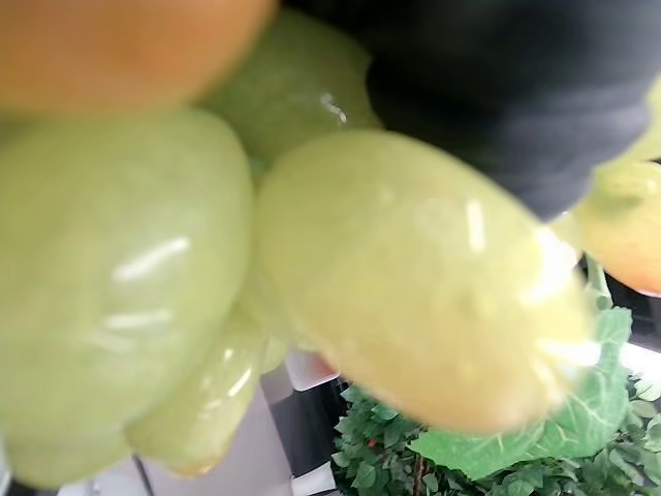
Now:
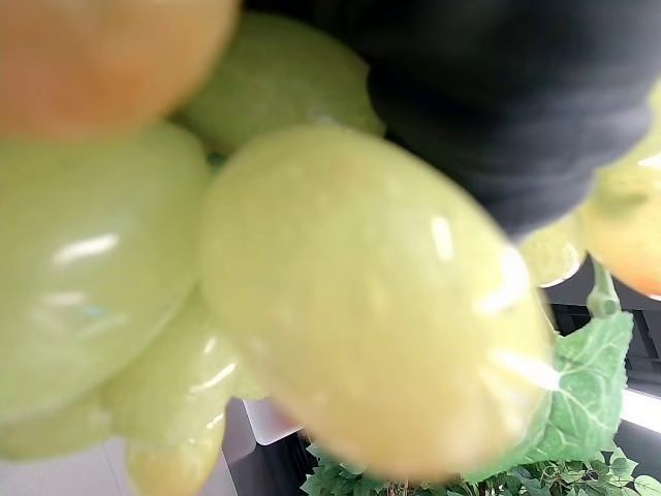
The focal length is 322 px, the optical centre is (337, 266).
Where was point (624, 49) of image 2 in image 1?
on the gripper
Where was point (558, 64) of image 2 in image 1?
on the gripper
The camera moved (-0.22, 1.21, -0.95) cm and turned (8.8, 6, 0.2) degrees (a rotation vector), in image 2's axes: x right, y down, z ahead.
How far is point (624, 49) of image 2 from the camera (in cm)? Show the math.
Same point in image 1: it moves with the camera, so can't triangulate
Depth by eye ≈ 4.4 cm
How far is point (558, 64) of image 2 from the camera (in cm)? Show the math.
Same point in image 1: it moves with the camera, so can't triangulate
Depth by eye ≈ 4.5 cm
